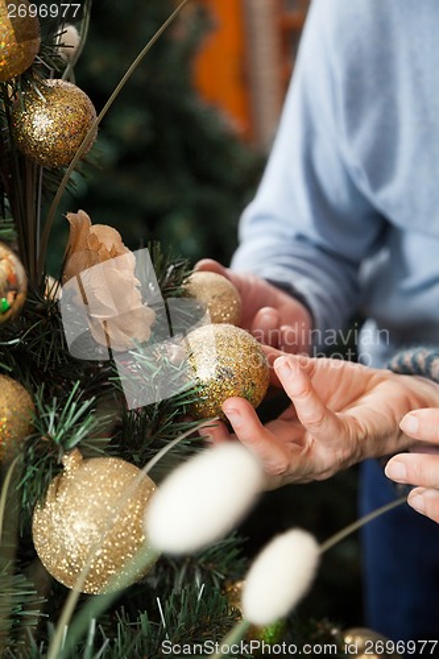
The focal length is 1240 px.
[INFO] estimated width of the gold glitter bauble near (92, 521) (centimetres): 7
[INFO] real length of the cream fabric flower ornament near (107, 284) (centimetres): 9
